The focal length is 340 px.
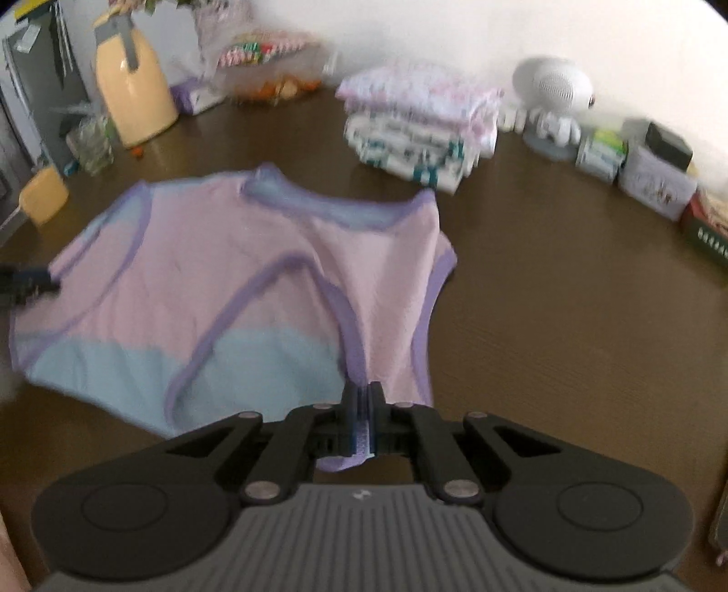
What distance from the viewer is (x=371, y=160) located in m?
0.346

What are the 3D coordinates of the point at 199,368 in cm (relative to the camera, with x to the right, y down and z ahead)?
(-11.6, 4.2, 21.7)

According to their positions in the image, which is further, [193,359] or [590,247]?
[590,247]

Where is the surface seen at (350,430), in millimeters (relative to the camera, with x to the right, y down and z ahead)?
(-4, 35, 94)

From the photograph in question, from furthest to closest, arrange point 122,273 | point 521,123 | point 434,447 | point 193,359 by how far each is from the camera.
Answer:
point 521,123
point 122,273
point 193,359
point 434,447

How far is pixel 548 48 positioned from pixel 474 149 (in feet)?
0.825

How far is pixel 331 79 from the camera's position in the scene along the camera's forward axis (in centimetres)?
55.3

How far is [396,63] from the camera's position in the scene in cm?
31.2

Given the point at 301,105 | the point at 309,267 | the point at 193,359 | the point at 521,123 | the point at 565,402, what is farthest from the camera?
the point at 301,105

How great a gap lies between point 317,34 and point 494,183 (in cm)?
49.0

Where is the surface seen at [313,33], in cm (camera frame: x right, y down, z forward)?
(-9.9, -53.6, 49.7)

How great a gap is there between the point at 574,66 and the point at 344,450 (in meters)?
0.461

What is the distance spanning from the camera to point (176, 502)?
4.7cm

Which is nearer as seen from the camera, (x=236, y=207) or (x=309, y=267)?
(x=309, y=267)

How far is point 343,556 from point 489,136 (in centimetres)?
33.0

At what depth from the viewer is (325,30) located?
1.582 feet

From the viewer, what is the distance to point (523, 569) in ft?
0.111

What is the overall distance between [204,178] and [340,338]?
12.06 inches

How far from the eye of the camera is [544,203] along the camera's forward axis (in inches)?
11.88

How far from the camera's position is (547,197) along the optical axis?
1.008 feet

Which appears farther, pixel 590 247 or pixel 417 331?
pixel 590 247

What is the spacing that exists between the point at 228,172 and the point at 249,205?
108mm

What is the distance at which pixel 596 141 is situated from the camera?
318mm
